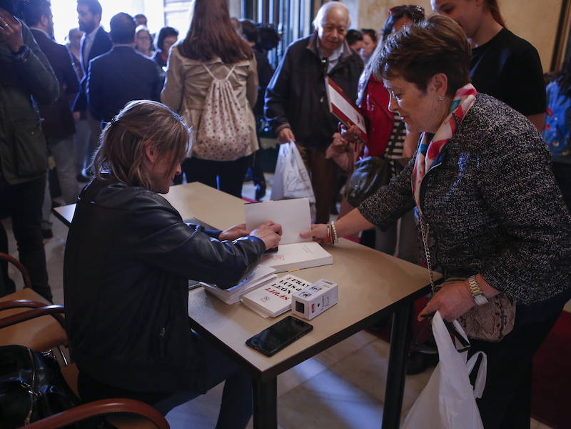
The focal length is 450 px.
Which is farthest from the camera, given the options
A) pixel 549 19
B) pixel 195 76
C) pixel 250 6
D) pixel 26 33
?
pixel 250 6

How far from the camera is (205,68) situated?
241cm

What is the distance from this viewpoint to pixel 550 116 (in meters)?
3.05

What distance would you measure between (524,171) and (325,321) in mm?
585

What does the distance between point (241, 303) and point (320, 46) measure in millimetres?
1994

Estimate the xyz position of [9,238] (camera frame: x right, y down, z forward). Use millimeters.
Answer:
(-2195, 190, 3564)

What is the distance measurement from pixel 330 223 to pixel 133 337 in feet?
2.61

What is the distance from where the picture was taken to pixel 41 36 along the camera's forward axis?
9.37ft

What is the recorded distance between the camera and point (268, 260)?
1.41 meters

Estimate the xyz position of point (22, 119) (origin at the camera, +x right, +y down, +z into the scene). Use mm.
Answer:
(-1211, -436, 2063)

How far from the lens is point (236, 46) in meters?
2.44

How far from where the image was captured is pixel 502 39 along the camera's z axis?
166 cm

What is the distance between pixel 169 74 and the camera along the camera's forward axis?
2442 mm

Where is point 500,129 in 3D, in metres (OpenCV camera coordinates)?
(0.51, -0.20, 1.06)

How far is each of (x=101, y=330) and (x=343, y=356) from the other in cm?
141

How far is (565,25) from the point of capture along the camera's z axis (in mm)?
4093

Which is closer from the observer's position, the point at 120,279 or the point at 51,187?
the point at 120,279

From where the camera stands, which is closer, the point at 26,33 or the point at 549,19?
the point at 26,33

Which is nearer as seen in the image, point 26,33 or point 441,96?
point 441,96

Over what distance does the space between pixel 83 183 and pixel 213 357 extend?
168 inches

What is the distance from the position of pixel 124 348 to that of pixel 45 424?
0.77ft

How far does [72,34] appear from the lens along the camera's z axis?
198 inches

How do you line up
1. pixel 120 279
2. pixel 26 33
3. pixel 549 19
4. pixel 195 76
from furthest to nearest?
pixel 549 19 → pixel 195 76 → pixel 26 33 → pixel 120 279
